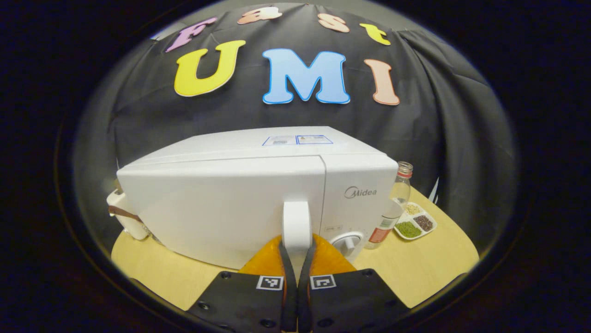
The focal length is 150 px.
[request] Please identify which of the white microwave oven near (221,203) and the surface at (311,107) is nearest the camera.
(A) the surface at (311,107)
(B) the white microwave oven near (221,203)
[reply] B
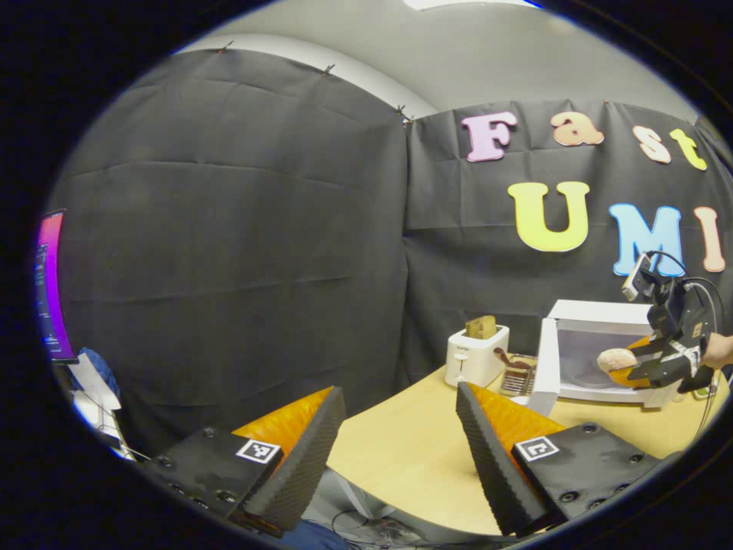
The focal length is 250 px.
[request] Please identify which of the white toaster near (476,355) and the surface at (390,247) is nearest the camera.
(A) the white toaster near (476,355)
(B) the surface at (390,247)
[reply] A
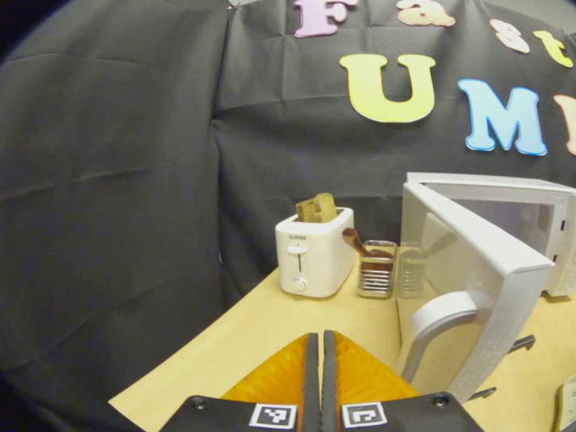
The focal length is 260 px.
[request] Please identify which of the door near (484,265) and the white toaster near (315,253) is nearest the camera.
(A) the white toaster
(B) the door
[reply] B
